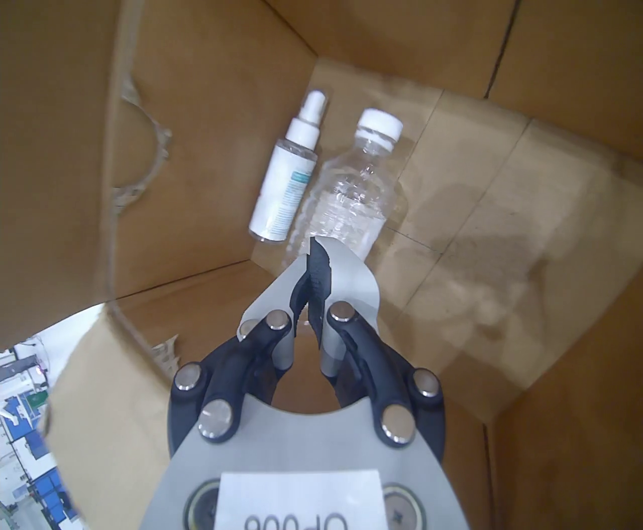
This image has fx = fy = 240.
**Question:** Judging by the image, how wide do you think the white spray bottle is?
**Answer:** 0.039 meters

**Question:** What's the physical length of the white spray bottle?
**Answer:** 0.139 meters

